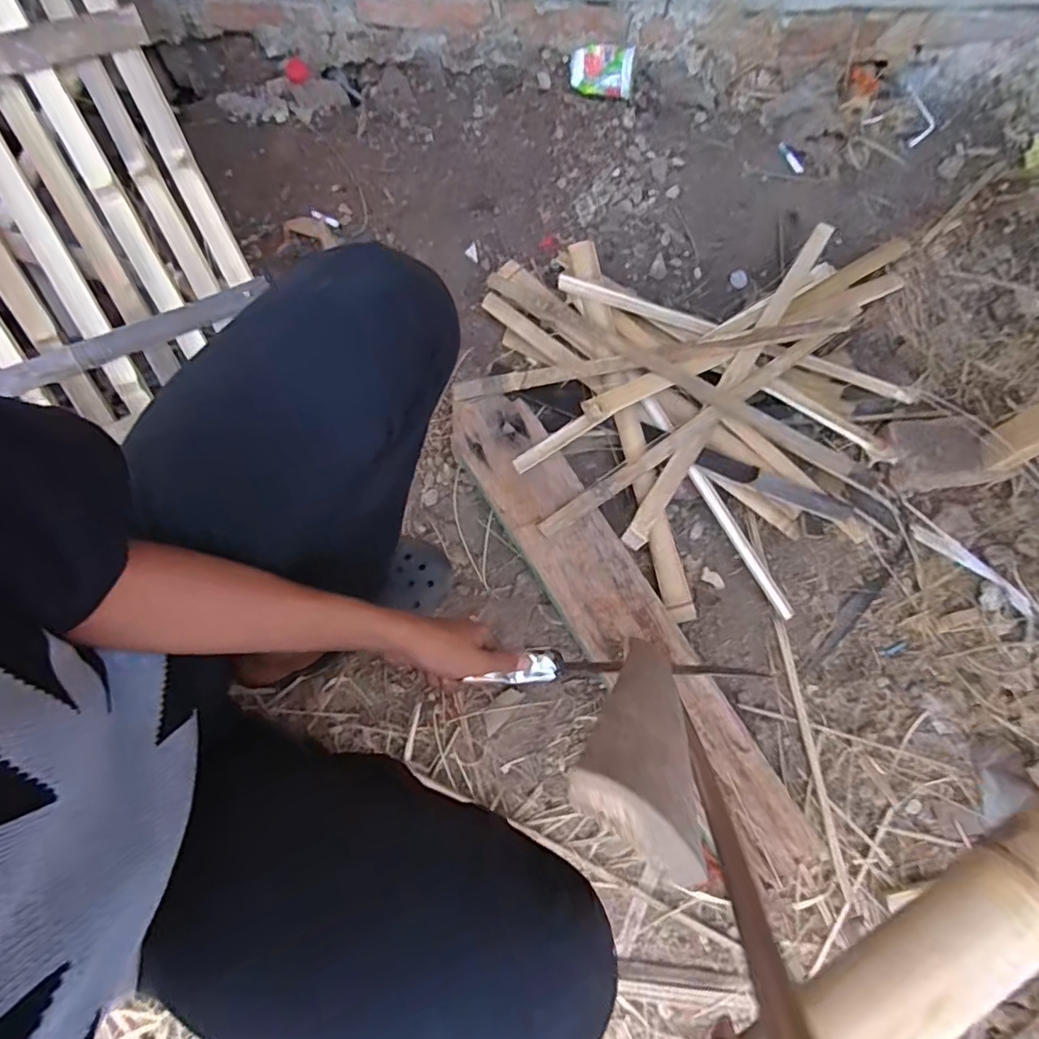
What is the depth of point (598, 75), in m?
0.84
